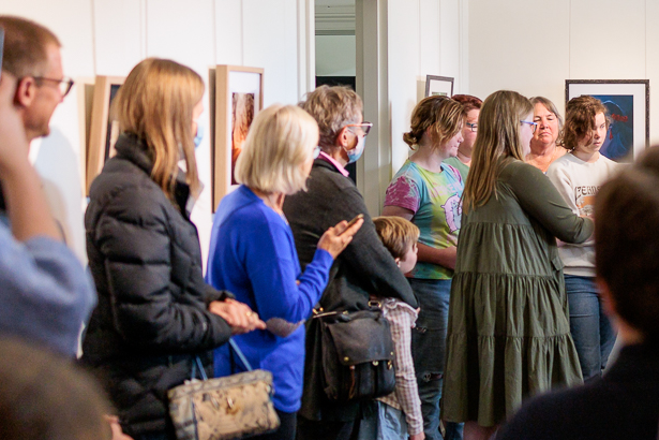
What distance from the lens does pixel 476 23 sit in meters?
7.30

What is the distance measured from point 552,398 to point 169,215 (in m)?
1.31

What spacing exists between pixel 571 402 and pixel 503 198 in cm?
257

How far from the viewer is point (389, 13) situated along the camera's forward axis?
225 inches

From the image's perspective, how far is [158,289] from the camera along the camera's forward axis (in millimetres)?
2271

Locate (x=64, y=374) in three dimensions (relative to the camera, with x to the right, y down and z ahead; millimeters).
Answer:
(-239, 139, 783)

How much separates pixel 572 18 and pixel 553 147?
7.40ft

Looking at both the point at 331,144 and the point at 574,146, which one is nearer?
the point at 331,144

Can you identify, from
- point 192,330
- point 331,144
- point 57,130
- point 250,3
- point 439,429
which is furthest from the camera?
point 439,429

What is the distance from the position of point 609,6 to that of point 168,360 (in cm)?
567

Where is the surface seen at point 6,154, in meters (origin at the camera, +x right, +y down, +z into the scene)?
(-0.51, -0.10, 1.36)

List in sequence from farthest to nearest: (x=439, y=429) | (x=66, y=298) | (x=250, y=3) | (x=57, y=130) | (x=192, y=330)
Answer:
(x=439, y=429), (x=250, y=3), (x=57, y=130), (x=192, y=330), (x=66, y=298)

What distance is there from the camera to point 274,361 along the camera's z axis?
2.87 meters

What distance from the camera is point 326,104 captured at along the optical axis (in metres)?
3.38

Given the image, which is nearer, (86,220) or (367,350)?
(86,220)

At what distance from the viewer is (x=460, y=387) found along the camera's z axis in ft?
13.0

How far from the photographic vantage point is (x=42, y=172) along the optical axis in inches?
108

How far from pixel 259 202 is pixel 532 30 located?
16.3 ft

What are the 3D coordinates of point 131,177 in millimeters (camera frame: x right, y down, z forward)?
(-529, -113, 2321)

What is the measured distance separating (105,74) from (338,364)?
131cm

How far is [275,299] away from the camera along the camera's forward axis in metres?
2.76

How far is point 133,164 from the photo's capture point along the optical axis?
237 cm
